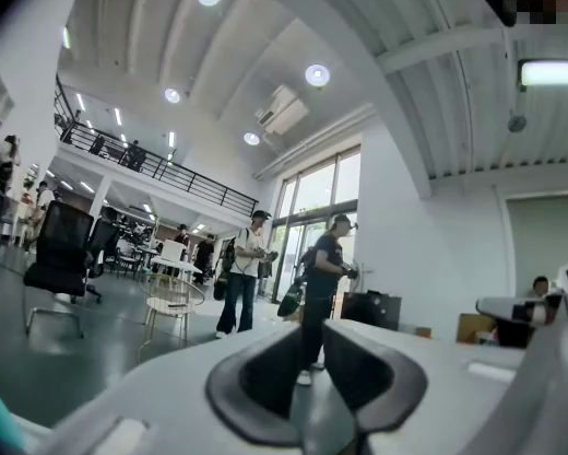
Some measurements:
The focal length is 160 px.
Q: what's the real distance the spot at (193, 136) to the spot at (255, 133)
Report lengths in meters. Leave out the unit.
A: 2.28
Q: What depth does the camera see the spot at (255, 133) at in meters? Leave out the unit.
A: 5.74
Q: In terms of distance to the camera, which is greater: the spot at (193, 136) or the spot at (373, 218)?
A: spot at (193, 136)
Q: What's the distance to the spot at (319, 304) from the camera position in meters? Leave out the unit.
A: 1.43
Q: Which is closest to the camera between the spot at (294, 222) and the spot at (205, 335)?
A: spot at (205, 335)
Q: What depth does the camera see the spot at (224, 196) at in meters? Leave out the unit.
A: 6.11
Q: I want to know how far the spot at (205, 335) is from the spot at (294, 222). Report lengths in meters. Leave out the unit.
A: 3.79
